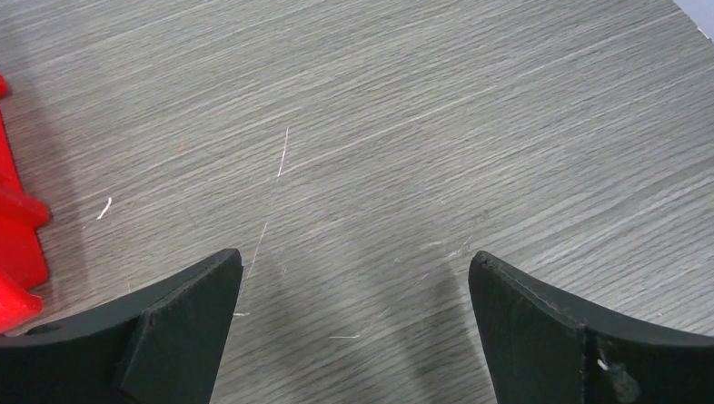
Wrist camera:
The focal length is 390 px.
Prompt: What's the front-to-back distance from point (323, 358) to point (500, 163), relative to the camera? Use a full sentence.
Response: Point (500, 163) is farther from the camera than point (323, 358) by 2.9 cm.

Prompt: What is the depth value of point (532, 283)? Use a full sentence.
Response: In this image, the depth of point (532, 283) is roughly 10.5 cm.

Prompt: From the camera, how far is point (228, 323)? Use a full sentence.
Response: Measured from the camera, point (228, 323) is 13.7 cm away.

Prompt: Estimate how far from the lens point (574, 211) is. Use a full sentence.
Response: The range from the camera to point (574, 211) is 18.3 cm.

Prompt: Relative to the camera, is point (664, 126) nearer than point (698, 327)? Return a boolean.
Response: False

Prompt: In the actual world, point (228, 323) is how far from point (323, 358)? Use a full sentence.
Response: Point (228, 323) and point (323, 358) are 4.7 cm apart.

